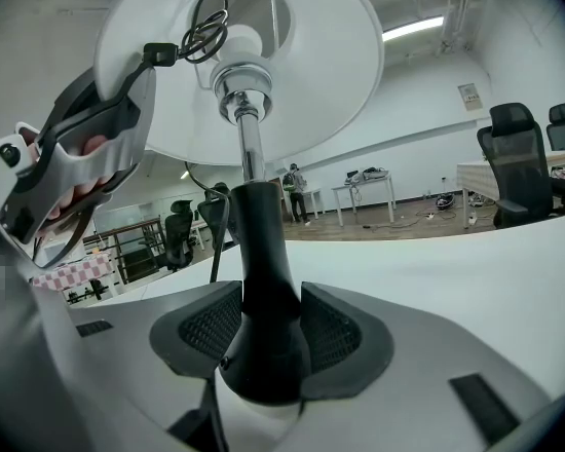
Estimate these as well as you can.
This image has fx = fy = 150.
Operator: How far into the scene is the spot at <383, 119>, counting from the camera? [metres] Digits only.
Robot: 2.754
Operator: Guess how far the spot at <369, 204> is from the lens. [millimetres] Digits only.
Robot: 3714
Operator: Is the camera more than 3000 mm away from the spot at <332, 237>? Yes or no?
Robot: No
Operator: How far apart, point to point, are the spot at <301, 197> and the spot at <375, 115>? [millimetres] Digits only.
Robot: 2760
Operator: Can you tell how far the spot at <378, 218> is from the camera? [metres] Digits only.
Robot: 2.785
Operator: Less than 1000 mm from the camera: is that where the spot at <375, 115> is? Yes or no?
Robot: No
